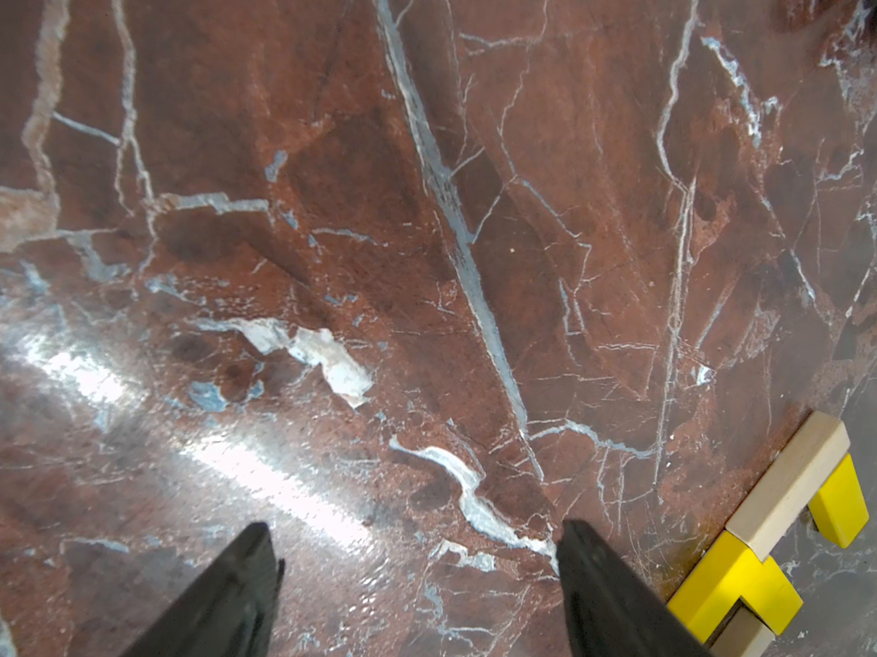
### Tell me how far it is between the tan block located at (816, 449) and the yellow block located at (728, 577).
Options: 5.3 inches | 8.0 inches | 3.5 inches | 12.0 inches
3.5 inches

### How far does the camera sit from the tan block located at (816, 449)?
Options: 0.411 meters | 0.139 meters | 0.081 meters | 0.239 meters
0.239 meters

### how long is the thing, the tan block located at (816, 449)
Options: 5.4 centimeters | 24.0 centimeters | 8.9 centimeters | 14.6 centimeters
8.9 centimeters

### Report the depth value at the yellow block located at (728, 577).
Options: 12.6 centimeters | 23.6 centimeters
23.6 centimeters

